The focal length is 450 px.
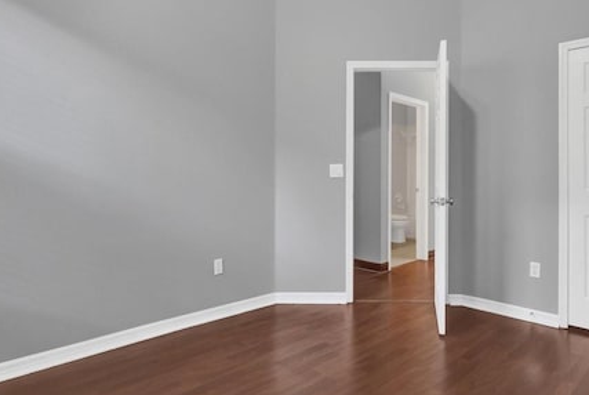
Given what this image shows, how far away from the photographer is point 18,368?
2.57 metres

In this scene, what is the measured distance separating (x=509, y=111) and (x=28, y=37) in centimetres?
348

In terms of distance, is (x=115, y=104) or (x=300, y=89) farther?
(x=300, y=89)

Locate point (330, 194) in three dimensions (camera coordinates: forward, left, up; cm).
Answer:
(400, -32, 4)

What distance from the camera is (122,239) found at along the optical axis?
2.99 meters

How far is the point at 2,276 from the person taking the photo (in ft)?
8.14

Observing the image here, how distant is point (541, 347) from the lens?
3.03 m

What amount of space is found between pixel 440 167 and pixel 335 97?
1205 millimetres

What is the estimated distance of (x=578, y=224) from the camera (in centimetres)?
334

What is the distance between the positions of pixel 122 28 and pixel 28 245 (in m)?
1.48

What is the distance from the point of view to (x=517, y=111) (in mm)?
3604

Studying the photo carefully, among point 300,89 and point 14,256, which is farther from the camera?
point 300,89

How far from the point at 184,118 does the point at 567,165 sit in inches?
113

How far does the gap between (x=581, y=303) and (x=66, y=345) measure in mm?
3526

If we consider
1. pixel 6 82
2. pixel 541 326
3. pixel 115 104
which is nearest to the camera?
pixel 6 82

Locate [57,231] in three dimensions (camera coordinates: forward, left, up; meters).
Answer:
(2.70, 1.42, -0.20)

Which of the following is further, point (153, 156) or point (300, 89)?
point (300, 89)

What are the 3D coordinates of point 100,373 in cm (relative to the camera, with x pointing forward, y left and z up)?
(263, 111, -100)

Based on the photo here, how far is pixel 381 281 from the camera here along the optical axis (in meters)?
4.90

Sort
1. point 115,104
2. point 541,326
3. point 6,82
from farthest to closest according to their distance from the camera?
point 541,326 → point 115,104 → point 6,82

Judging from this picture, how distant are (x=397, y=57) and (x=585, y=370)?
105 inches

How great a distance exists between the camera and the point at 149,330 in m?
3.17

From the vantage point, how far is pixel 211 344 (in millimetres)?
3048
